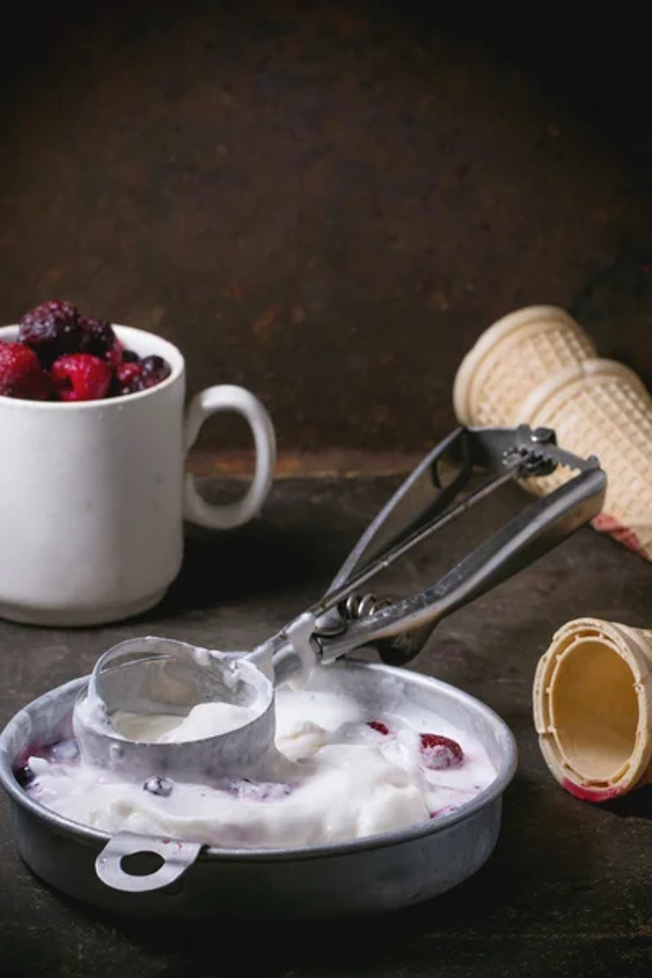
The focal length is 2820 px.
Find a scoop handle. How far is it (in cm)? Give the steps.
Location: (473, 572)
Opposite edges: (323, 660), (603, 484)
Size in the image = √((603 − 323)² + (660 − 484)²) = 331 px
Physical size ≈ 10.4 cm
Depth = focal length × physical size ÷ size in the image = 2820 × 10.4 ÷ 331 = 88.6 cm
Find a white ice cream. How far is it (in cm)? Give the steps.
Location: (302, 788)
Opposite edges: (31, 794), (491, 765)
Size in the image = √((491 − 31)² + (794 − 765)²) = 461 px
Physical size ≈ 12.8 cm
Depth = focal length × physical size ÷ size in the image = 2820 × 12.8 ÷ 461 = 78.3 cm
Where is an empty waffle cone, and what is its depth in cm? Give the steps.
Location: (515, 364)
Opposite edges: (455, 413), (571, 318)
Size in the image = √((571 − 455)² + (413 − 318)²) = 150 px
Physical size ≈ 5.6 cm
Depth = focal length × physical size ÷ size in the image = 2820 × 5.6 ÷ 150 = 105.3 cm
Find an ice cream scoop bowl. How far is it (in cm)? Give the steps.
Location: (175, 696)
Opposite edges: (75, 703), (274, 718)
Size in the image = √((274 − 75)² + (718 − 703)²) = 200 px
Physical size ≈ 5.8 cm
Depth = focal length × physical size ÷ size in the image = 2820 × 5.8 ÷ 200 = 81.8 cm
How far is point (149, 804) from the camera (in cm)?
76.7
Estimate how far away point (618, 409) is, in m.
1.03
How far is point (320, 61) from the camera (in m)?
1.05
